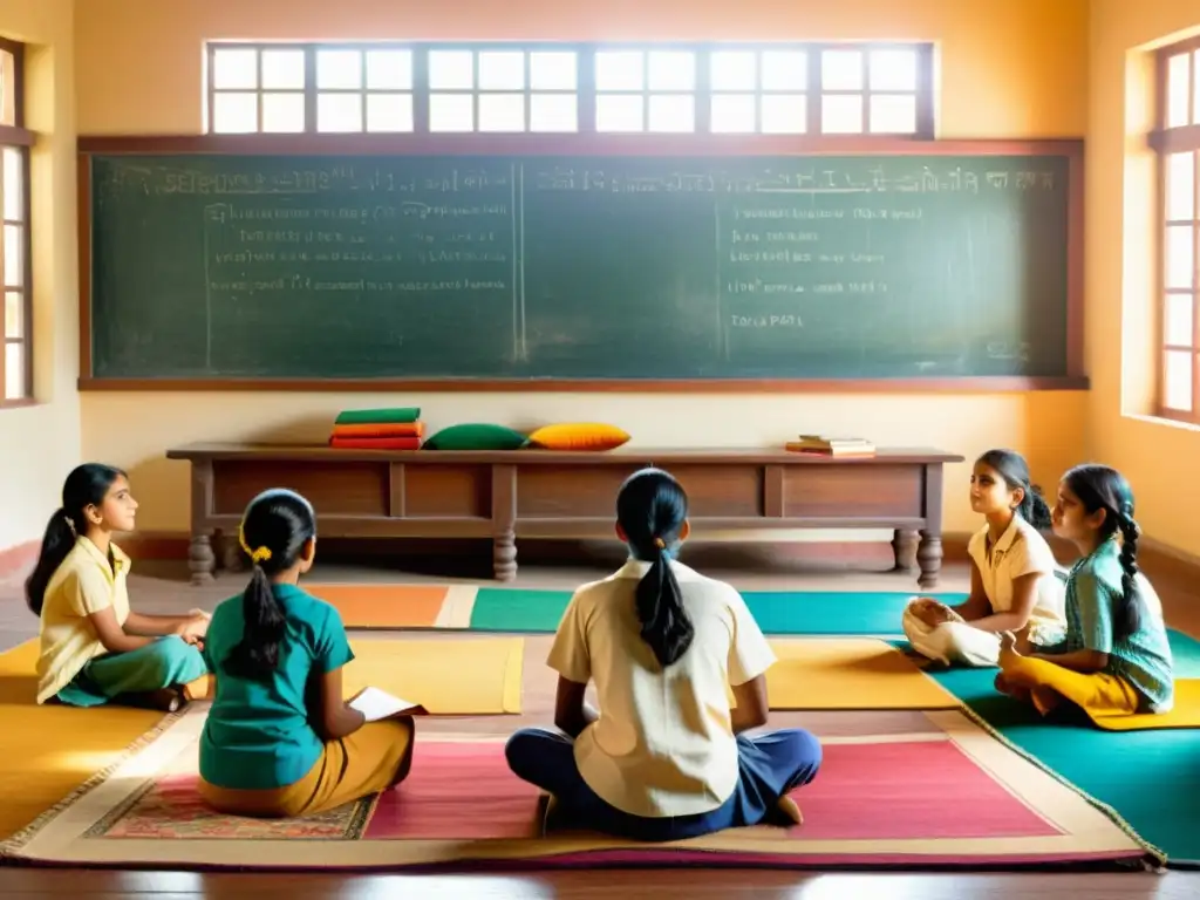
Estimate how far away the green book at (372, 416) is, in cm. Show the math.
Endpoints: (336, 417), (420, 414)
Actual size ≈ 38.6 cm
Size in pixels = sqrt((420 - 336)^2 + (417 - 414)^2) = 84 px
Focal length ≈ 1490 px
Distance from the camera = focal length * actual size / size in pixels = 1490 * 38.6 / 84 = 684.7 cm
